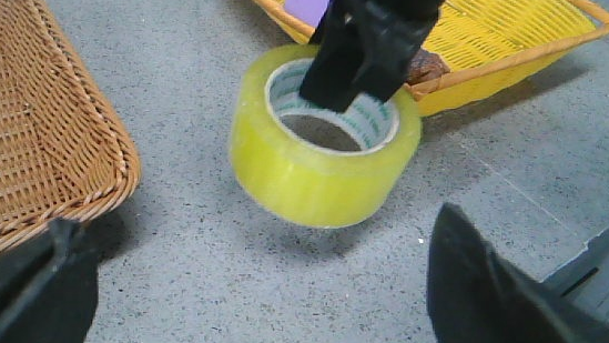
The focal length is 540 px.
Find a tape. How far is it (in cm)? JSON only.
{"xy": [318, 167], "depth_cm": 28.4}
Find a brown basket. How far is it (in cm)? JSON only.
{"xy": [26, 145], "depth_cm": 40.1}
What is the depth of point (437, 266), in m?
0.101
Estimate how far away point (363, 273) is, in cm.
35.9
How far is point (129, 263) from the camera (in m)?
0.349
